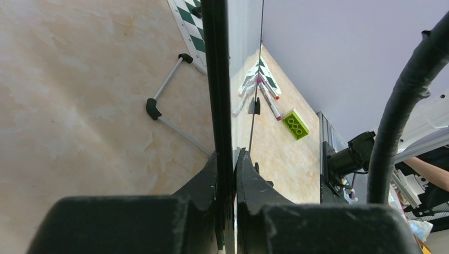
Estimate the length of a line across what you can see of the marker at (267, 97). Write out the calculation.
True span: about 10.4 cm
Edges: (260, 82), (279, 120)
Span in pixels = sqrt((279 - 260)^2 + (120 - 82)^2) = 42 px
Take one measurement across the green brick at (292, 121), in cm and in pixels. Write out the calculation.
True span: about 6.9 cm
Edges: (287, 113), (303, 136)
Span in pixels = sqrt((303 - 287)^2 + (136 - 113)^2) = 28 px
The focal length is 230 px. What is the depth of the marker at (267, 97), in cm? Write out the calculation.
Distance from the camera = focal length * true span / span in pixels = 230 * 10.4 / 42 = 57.0 cm
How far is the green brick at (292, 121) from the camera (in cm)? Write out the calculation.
Distance from the camera = focal length * true span / span in pixels = 230 * 6.9 / 28 = 56.7 cm
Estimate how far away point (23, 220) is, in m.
0.140
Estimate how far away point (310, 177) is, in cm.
49.6
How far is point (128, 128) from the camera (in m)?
0.228
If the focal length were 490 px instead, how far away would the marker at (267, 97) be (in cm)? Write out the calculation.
Distance from the camera = focal length * true span / span in pixels = 490 * 10.4 / 42 = 121.3 cm
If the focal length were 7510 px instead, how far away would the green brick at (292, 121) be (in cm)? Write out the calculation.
Distance from the camera = focal length * true span / span in pixels = 7510 * 6.9 / 28 = 1850.7 cm
